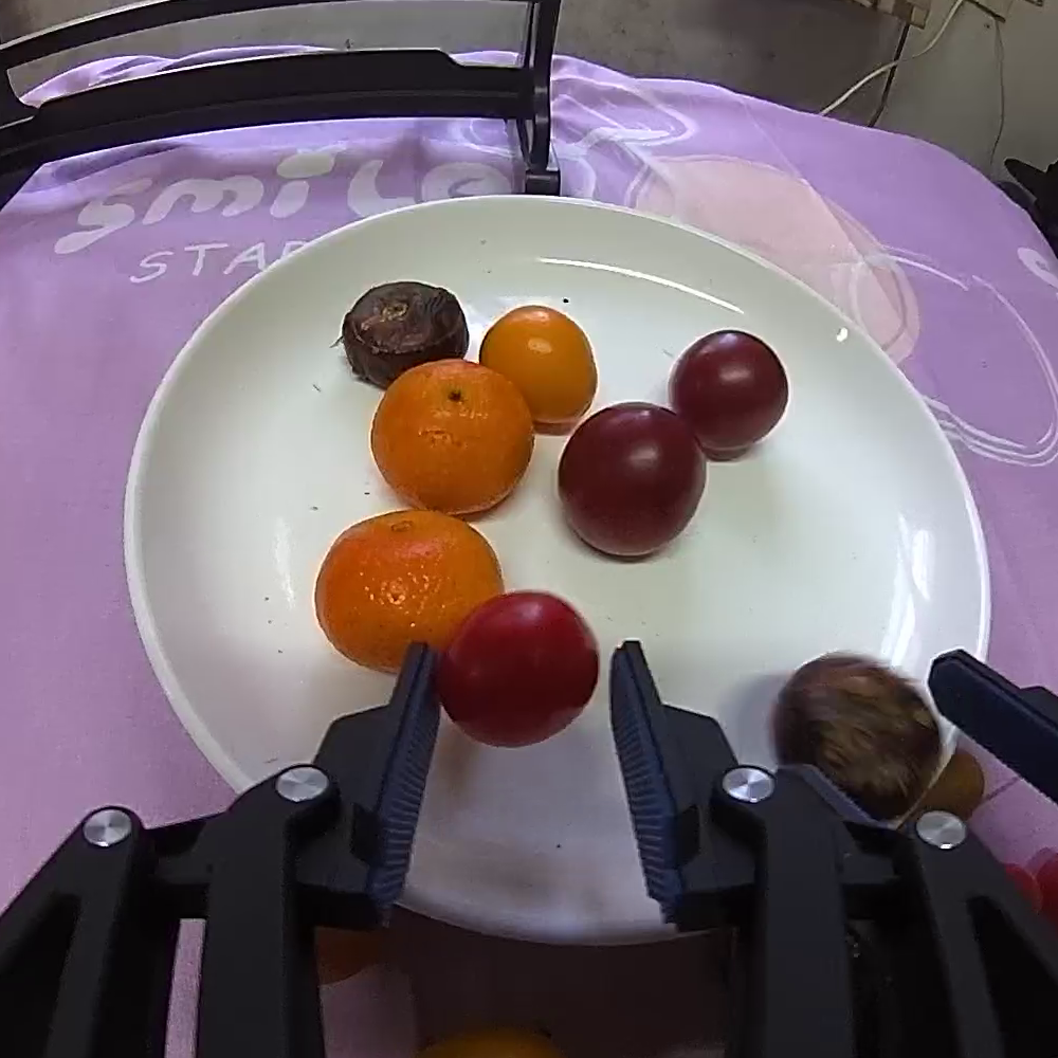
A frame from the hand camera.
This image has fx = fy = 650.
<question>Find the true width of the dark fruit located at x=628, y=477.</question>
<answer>39 mm or so.</answer>
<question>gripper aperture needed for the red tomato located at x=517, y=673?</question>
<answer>29 mm</answer>
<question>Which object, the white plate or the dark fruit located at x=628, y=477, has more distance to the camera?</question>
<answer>The white plate is more distant.</answer>
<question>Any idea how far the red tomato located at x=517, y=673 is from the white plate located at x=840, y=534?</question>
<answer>Roughly 142 mm.</answer>
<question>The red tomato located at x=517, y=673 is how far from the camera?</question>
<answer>I'd estimate 106 mm.</answer>
